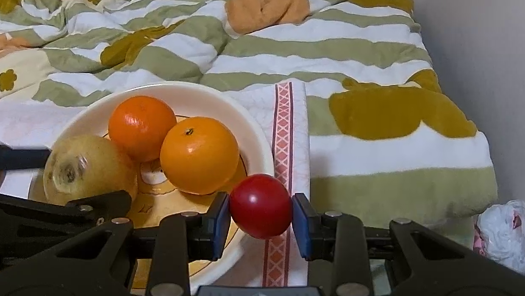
**Is the small red fruit located at x=259, y=204 too broad to fit between fingers with a 1 centimetre opening?
A: No
B: Yes**
B: Yes

**Keeping the cream plate located at x=159, y=200 where it is, which way must the small red fruit located at x=259, y=204 be moved to reach it, right or left?
A: right
B: left**
B: left

**Does the small red fruit located at x=259, y=204 have to move farther from or closer to the camera to get to the cream plate located at x=159, y=200?
A: closer
B: farther**
B: farther

